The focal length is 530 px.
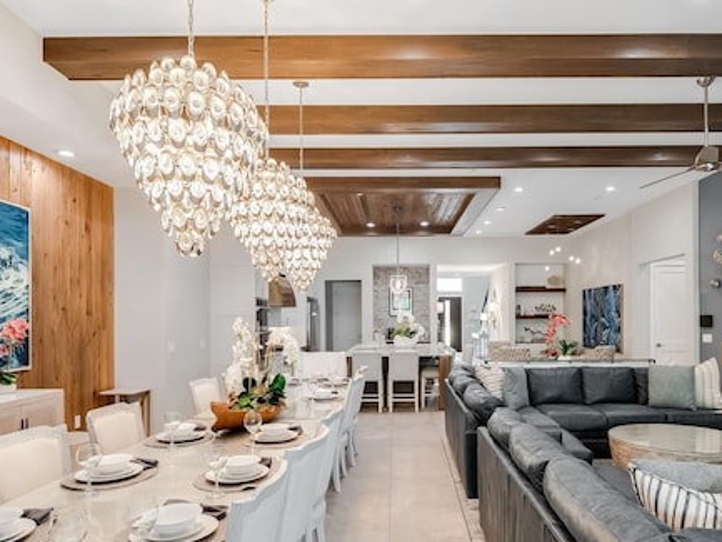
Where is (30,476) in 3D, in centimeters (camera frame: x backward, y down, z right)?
(-231, 89, -141)

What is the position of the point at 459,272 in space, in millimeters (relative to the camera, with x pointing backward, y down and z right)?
(-12396, 66, 2350)

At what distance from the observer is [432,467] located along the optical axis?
4.62m

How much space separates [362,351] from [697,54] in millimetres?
5306

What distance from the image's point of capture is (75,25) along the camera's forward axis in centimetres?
360

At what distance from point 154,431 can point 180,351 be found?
3.26 ft

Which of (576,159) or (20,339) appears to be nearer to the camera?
(20,339)

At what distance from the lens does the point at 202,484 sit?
2.09 metres

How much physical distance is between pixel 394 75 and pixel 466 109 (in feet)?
4.08

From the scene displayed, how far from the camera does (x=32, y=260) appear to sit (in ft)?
15.2

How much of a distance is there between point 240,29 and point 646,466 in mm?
3414

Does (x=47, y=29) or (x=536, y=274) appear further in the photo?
(x=536, y=274)

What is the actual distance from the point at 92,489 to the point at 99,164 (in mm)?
3693

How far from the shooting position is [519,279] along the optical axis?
11017 mm

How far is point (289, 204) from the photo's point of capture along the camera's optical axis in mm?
3916

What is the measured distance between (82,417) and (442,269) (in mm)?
7566

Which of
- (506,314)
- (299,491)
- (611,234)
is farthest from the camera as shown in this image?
(506,314)

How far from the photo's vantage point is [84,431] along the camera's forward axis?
5.19 meters

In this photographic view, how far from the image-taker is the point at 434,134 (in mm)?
5026

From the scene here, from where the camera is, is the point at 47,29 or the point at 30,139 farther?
the point at 30,139

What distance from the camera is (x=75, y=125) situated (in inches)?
167

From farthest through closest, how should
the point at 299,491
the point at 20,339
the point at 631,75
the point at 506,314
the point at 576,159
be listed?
the point at 506,314 > the point at 576,159 > the point at 20,339 > the point at 631,75 > the point at 299,491

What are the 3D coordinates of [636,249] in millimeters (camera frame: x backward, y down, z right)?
(-8176, -335, 4384)
